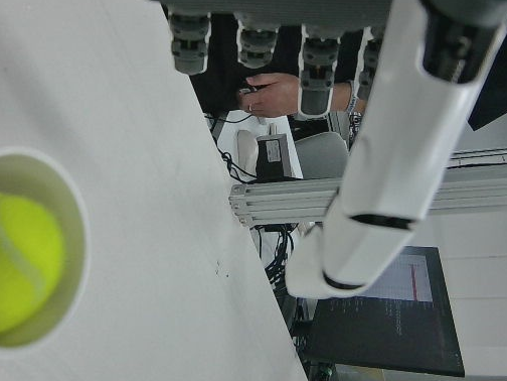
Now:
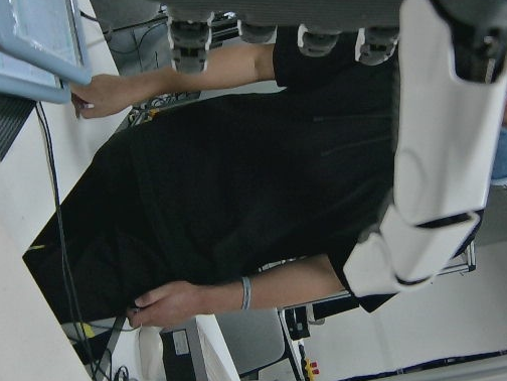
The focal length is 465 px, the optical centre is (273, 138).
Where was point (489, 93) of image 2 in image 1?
moved
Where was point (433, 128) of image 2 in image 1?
moved
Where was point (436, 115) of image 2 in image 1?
moved
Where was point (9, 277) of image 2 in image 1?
[148, 9]
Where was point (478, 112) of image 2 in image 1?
moved
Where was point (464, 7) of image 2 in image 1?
on the gripper
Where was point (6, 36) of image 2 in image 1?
out of view
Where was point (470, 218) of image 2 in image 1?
on the gripper
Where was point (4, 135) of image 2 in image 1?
out of view
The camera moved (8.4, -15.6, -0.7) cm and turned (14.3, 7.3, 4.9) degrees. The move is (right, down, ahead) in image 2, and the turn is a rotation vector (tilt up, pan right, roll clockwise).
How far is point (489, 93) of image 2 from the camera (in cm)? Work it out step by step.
Same point in image 1: it moved, so can't triangulate
Depth ≈ 8.2 cm
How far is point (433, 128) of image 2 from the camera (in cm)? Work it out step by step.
Same point in image 1: it moved, so can't triangulate
Depth ≈ 8.9 cm
